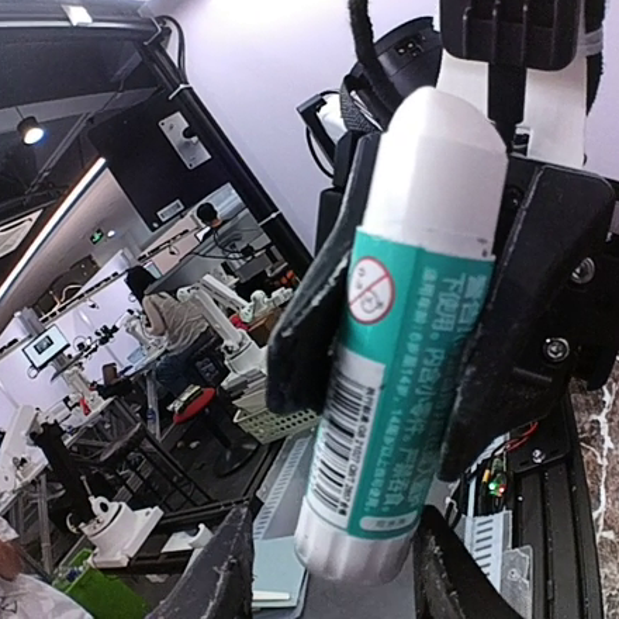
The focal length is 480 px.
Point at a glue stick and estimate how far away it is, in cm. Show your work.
Position in the image: (421, 267)
Edges: (341, 323), (461, 355)
Size in the image = √((461 - 341)² + (355 - 323)²) = 124 px
Real size ≈ 1.9 cm
Depth = focal length · real size / size in the image = 480 · 1.9 / 124 = 7.4 cm
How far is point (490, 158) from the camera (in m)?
0.068
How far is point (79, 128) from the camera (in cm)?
404.3
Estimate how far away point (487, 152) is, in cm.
6.7
